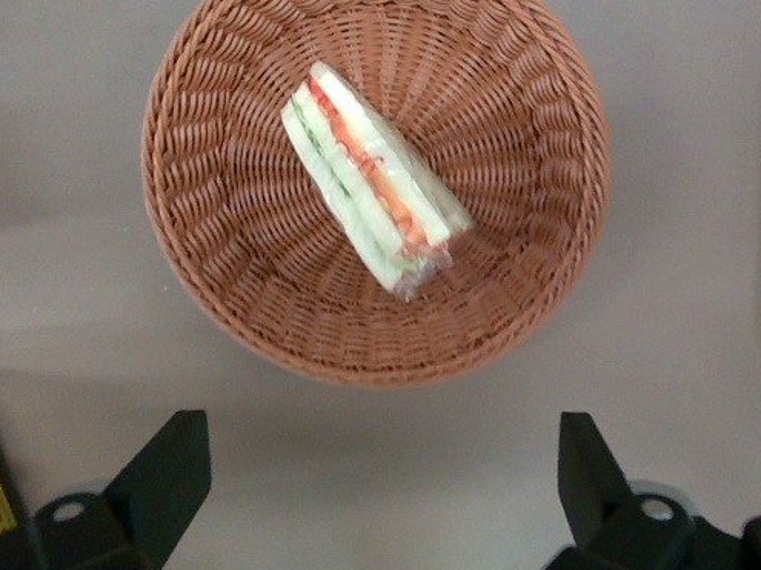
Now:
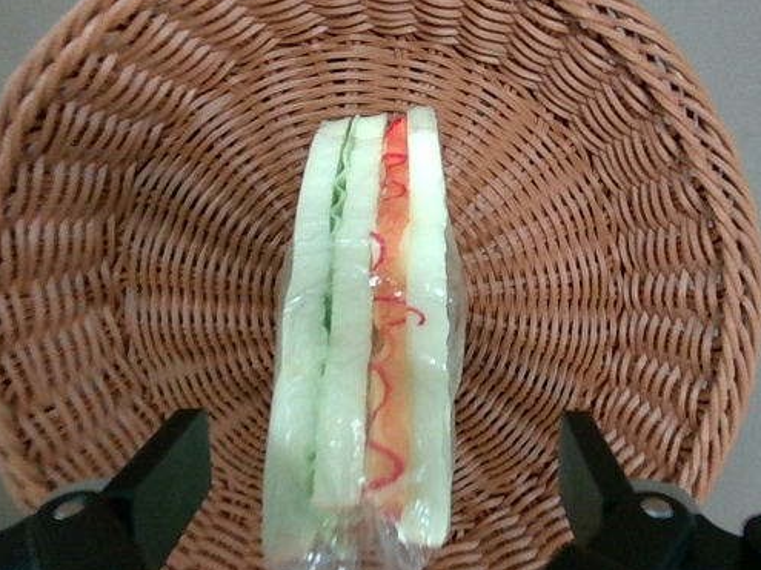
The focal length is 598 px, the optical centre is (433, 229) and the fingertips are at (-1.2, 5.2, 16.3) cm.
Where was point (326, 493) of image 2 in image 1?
[390, 250]
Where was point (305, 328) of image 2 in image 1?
[338, 201]
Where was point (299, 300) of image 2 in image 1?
[329, 194]
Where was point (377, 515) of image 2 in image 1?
[415, 243]
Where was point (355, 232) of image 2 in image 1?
[330, 147]
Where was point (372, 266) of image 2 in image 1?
[347, 155]
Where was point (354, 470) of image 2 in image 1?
[396, 235]
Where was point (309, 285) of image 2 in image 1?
[328, 184]
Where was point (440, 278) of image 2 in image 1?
[376, 135]
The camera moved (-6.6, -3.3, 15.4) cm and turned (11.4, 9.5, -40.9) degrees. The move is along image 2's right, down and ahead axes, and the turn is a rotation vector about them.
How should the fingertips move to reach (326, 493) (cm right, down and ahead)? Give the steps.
In image 1: (390, 250)
Lens distortion: small
Without the rotation = (390, 250) rotated by (-11.4, -9.5, 40.9) degrees = (249, 293)
Shift in y = 293 - 493 = -200 px
Pixels from centre = 293 - 229 = 64 px
Depth = (focal length * move down - pixels from centre * move ahead) / shift = (598 * (-3.3) - 64 * 15.4) / (-200) = (-1973.4 - 985.6) / (-200) = -2959 / (-200) = 14.8 cm
Right of the camera = (x - centre x) * depth / focal length = (326 - 433) * 14.8 / 598 = -2.6 cm
Down from the camera = (y - centre y) * depth / focal length = (493 - 229) * 14.8 / 598 = 6.5 cm
Offset = (right, down, depth) - fingertips = (-2.6, 6.5, 14.8) - (-1.2, 5.2, 16.3) = (-1.4, 1.3, -1.5) cm
Between the fingers? maybe
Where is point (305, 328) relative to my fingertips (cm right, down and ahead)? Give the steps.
In image 1: (338, 201)
Lens distortion: small
Without the rotation = (338, 201) rotated by (-11.4, -9.5, 40.9) degrees = (243, 219)
Shift in y = 219 - 328 = -109 px
Pixels from centre = 219 - 229 = -10 px
Depth = (focal length * move down - pixels from centre * move ahead) / shift = (598 * (-3.3) - (-10) * 15.4) / (-109) = (-1973.4 - (-154)) / (-109) = -1819.4 / (-109) = 16.7 cm
Right of the camera = (x - centre x) * depth / focal length = (305 - 433) * 16.7 / 598 = -3.6 cm
Down from the camera = (y - centre y) * depth / focal length = (328 - 229) * 16.7 / 598 = 2.8 cm
Offset = (right, down, depth) - fingertips = (-3.6, 2.8, 16.7) - (-1.2, 5.2, 16.3) = (-2.4, -2.4, 0.4) cm
Between the fingers? no
